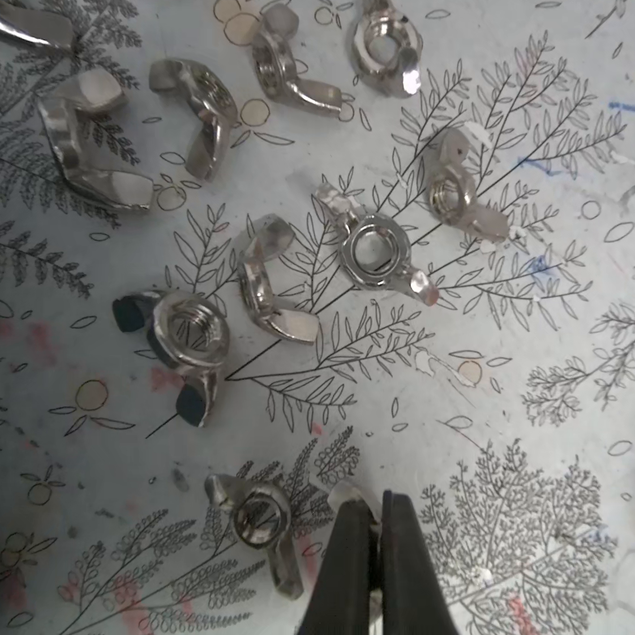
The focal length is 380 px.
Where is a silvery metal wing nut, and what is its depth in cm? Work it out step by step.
Pixel: (394, 275)
Endpoints: (342, 265), (403, 230)
Apparent size = sqrt((403 - 342)^2 + (265 - 230)^2) = 70 px
Actual size ≈ 2.0 cm
Distance = focal length * actual size / apparent size = 380 * 2.0 / 70 = 10.9 cm
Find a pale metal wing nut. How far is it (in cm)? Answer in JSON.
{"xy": [183, 77], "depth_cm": 10.0}
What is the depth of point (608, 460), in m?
0.117
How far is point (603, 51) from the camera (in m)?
0.124
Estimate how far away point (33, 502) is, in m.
0.102
